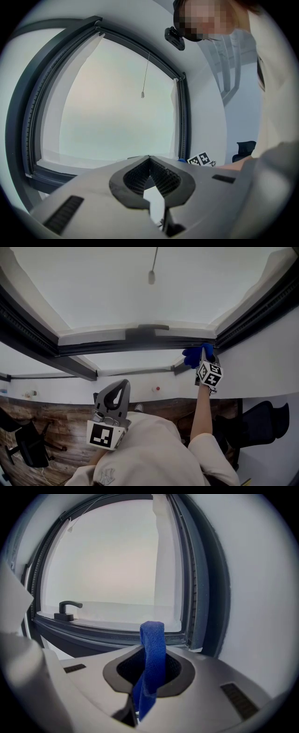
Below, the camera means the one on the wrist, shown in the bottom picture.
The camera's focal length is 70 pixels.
| the cloth at (153, 634) depth from viewpoint | 8 cm |
| pixel (96, 646) depth from viewpoint | 11 cm |
| pixel (166, 572) depth from viewpoint | 17 cm |
| pixel (158, 555) depth from viewpoint | 17 cm |
| pixel (143, 546) depth from viewpoint | 16 cm |
